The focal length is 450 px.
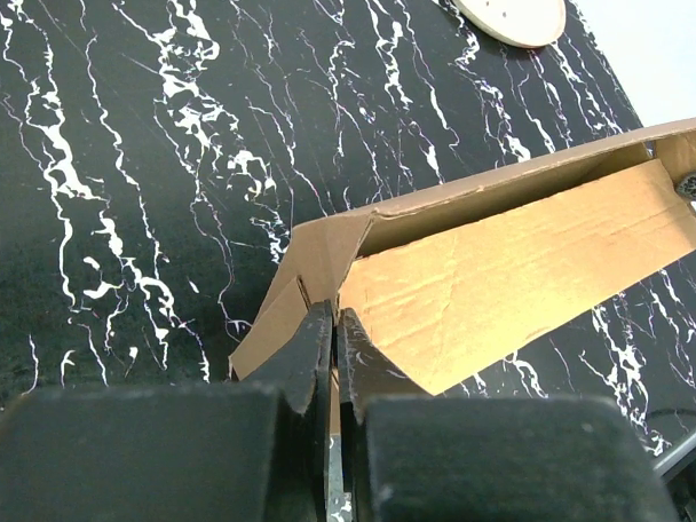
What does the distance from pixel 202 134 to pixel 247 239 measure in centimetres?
9.7

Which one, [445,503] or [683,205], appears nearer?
[445,503]

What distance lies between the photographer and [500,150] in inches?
19.50

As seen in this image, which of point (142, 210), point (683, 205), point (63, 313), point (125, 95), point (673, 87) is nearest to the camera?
point (683, 205)

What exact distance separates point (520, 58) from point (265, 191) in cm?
40.0

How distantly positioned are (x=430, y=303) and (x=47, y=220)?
27.3 centimetres

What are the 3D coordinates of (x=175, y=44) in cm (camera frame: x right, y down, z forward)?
(-14.8, -18.7, 37.9)

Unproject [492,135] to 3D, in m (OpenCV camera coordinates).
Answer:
(0.161, -0.140, 0.497)

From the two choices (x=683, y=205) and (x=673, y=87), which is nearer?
(x=683, y=205)

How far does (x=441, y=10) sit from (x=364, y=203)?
0.30 m

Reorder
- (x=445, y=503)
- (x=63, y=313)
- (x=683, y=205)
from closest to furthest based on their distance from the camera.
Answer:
(x=445, y=503), (x=683, y=205), (x=63, y=313)

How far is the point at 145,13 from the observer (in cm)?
37.7

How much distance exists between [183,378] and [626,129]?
0.64 m

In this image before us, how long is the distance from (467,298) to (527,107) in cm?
44.7

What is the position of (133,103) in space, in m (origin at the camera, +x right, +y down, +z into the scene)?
(-0.170, -0.124, 0.348)

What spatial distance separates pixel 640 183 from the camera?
0.794 ft

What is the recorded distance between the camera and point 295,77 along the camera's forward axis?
0.42 m

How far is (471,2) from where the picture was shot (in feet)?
1.78

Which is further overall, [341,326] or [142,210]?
[142,210]

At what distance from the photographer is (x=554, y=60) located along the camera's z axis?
593mm

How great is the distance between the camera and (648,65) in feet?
2.17

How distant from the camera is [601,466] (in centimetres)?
3.1

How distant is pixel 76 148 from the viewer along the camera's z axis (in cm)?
32.0
